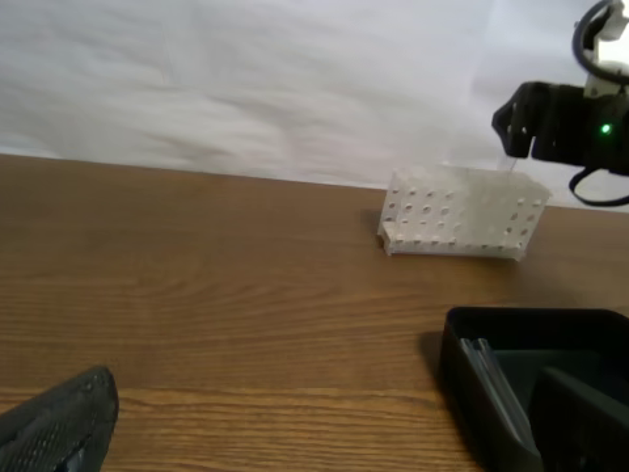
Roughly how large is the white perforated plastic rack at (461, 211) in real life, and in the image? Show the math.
Actual size ~ 18.5 cm
Edge pixels: (382, 208), (539, 215)
Size in pixels = sqrt((539 - 382)**2 + (215 - 208)**2) = 157 px
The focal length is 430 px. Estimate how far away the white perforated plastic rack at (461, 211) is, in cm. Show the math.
Distance = focal length * actual size / size in pixels = 430 * 18.5 / 157 = 50.7 cm
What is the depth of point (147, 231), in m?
0.47
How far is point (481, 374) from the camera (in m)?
0.30
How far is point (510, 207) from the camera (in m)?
0.49
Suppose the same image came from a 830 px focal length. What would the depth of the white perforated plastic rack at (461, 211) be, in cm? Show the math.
Distance = focal length * actual size / size in pixels = 830 * 18.5 / 157 = 97.8 cm
